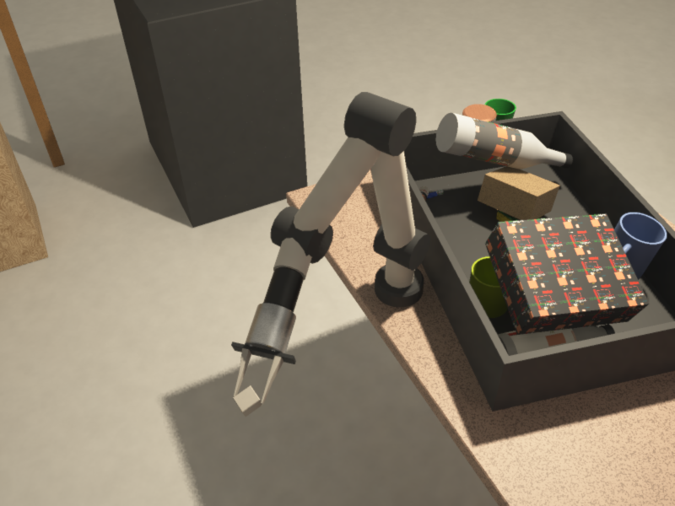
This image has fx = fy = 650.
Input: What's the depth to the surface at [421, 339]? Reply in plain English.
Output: Looks like 1.118 meters.
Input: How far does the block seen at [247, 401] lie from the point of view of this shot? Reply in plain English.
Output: 0.895 meters from the camera.
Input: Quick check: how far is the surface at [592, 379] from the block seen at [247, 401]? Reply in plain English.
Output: Roughly 0.535 meters.
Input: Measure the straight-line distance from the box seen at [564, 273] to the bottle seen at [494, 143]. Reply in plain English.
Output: I get 0.349 meters.
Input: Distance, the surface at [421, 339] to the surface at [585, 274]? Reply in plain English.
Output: About 0.287 meters.
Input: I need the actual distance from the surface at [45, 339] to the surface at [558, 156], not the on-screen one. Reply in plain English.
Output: Looks like 1.643 meters.
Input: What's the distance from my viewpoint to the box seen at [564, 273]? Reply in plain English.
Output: The box seen at [564, 273] sits about 1.012 meters away.
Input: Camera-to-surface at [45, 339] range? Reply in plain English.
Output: Depth: 2.091 meters.
